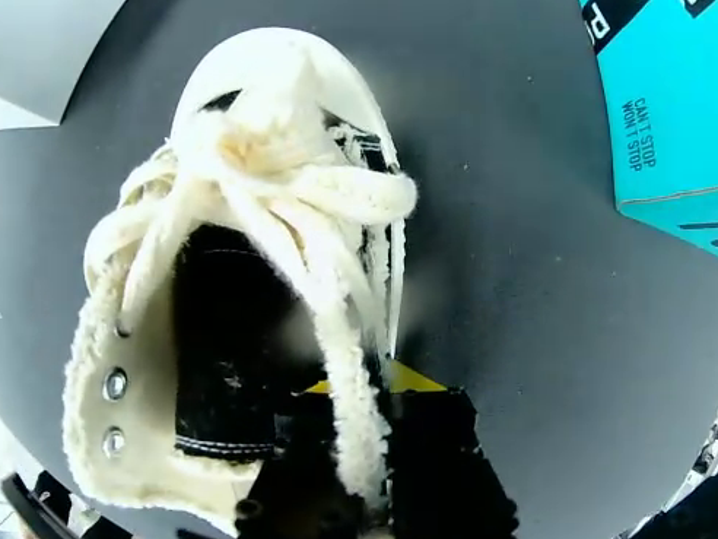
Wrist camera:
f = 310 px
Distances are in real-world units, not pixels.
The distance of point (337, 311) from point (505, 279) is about 11 centimetres.
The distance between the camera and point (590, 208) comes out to 14 centimetres.
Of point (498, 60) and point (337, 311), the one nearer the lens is point (337, 311).
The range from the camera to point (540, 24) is 14 centimetres.
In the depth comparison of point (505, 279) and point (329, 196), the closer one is point (329, 196).
